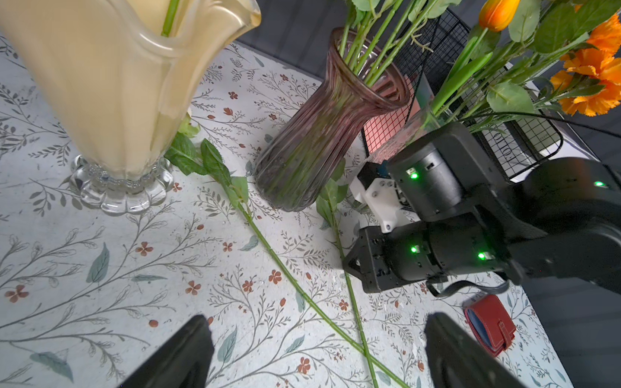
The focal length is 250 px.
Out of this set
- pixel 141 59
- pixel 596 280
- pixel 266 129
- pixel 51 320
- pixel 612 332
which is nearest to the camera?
pixel 141 59

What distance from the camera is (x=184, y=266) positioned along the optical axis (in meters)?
0.273

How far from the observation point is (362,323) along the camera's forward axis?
1.139 feet

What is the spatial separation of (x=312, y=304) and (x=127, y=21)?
1.000 ft

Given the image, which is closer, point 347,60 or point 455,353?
point 455,353

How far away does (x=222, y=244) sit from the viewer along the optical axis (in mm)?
304

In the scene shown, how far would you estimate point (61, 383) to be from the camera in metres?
0.198

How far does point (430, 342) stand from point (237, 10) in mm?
184

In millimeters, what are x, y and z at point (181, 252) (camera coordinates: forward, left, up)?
(278, 140, -59)

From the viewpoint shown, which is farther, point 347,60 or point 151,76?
point 347,60

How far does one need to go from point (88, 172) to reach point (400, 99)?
1.039ft

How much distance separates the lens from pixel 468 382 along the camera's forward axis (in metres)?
0.071

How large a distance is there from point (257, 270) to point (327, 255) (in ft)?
0.354

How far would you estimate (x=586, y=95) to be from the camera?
0.294 metres

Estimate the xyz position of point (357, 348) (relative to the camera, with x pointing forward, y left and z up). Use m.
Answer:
(0.326, -0.061, -0.184)

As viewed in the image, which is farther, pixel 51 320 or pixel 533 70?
pixel 533 70

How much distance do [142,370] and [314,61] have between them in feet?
2.059

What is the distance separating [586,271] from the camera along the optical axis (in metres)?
0.163

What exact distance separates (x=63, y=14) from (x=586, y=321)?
875mm

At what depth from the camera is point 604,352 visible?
504mm

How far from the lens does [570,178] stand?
0.159 m

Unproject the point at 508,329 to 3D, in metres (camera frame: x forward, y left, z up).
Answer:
(0.462, -0.365, -0.233)

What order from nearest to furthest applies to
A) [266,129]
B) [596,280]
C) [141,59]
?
[141,59] → [596,280] → [266,129]
